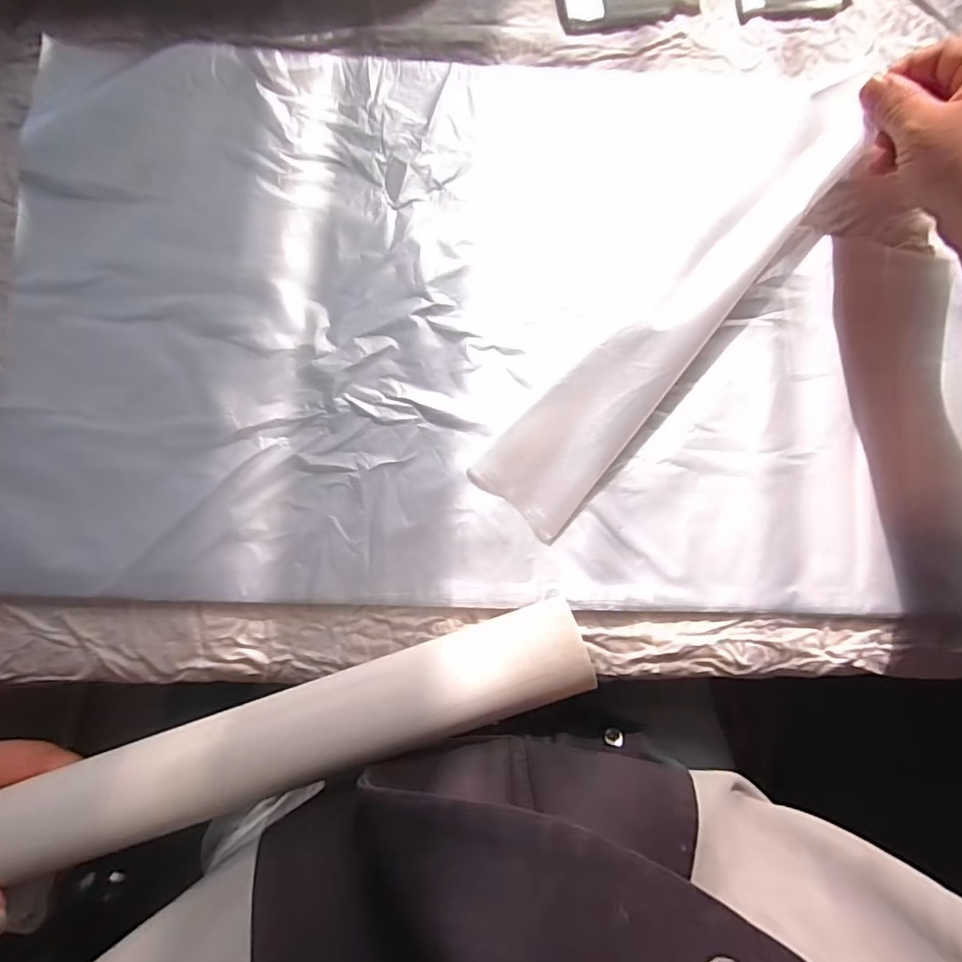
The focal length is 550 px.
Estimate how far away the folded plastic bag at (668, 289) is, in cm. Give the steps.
Edge pixels: (863, 79), (500, 495)
Actual size ≈ 29.7 cm
Size in the image = sqrt((863 - 500)^2 + (495 - 79)^2) = 552 px
Distance = focal length * actual size / size in the image = 550 * 29.7 / 552 = 29.6 cm
